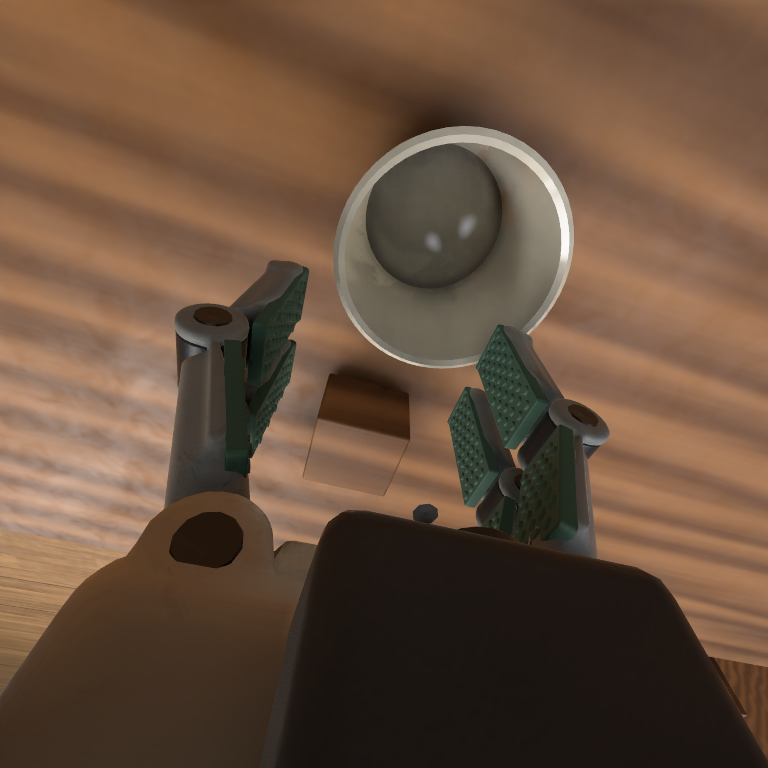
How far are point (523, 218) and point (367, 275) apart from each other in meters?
0.073

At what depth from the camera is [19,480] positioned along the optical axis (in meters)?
0.349

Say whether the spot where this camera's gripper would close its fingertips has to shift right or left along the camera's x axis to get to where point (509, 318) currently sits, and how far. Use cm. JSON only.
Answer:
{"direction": "right", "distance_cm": 5.2}

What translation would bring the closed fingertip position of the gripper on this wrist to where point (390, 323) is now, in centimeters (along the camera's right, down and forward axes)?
(0.2, -2.3, 3.1)

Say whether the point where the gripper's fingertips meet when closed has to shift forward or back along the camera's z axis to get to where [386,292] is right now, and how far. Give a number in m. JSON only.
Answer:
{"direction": "forward", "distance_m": 0.054}

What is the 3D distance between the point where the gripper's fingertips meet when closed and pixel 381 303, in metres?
0.052

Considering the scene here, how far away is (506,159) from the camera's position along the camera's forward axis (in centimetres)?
13.0

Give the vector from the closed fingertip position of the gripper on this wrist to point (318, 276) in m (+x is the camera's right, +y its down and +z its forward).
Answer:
(-0.040, -0.061, 0.088)

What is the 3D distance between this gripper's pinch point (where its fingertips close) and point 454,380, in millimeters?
138

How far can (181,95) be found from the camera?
6.92 inches

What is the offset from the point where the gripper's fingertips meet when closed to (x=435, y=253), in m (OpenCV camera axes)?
(0.028, -0.069, 0.071)

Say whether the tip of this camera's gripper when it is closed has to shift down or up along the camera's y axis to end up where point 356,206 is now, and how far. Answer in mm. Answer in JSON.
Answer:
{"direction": "up", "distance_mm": 54}

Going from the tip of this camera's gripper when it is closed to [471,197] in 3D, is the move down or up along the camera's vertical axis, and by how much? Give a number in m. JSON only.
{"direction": "up", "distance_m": 0.092}

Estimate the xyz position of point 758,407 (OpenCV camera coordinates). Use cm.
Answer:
(27.1, 1.7, 26.9)

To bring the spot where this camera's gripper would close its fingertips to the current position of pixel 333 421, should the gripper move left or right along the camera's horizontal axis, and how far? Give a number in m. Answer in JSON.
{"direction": "left", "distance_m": 0.031}

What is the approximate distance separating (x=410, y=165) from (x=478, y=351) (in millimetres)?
102

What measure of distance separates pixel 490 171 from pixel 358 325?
0.110 meters

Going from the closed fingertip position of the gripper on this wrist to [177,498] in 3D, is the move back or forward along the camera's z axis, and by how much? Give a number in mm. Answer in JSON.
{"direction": "back", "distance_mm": 80}

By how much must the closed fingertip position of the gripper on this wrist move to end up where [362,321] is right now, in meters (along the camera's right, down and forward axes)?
(-0.009, -0.021, 0.009)

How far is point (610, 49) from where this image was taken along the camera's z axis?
16.1 centimetres
